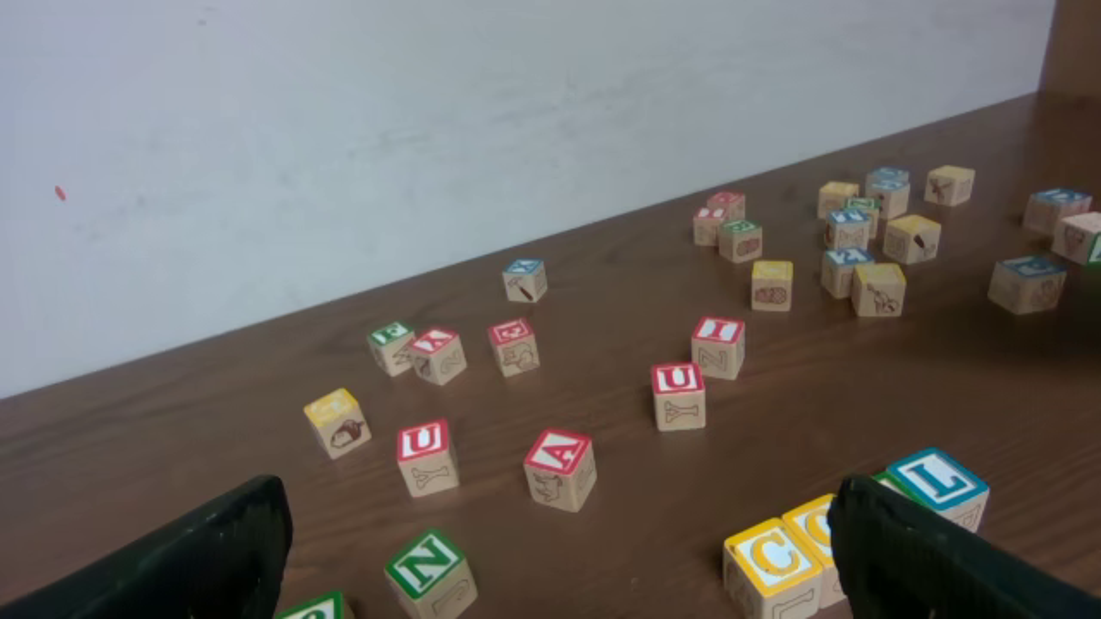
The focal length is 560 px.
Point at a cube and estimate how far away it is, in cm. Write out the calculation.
Location: (559, 463)
Edges: (551, 506), (570, 433)
Size in pixels = √((570 − 551)² + (506 − 433)²) = 75 px
Physical size ≈ 4.1 cm
Depth = focal length × physical size / size in pixels = 560 × 4.1 / 75 = 30.6 cm
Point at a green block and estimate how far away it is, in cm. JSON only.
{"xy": [430, 557], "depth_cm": 26.0}
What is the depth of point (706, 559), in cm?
26.9
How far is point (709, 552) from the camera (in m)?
0.27
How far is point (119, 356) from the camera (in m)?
0.53
